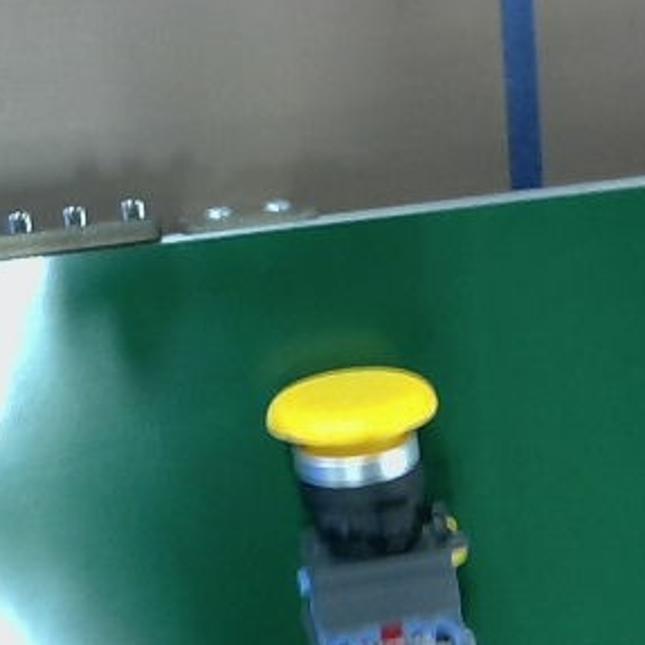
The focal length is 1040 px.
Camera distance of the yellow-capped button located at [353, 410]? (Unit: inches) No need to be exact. 10 inches
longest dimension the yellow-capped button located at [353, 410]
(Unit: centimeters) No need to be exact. 4 centimeters
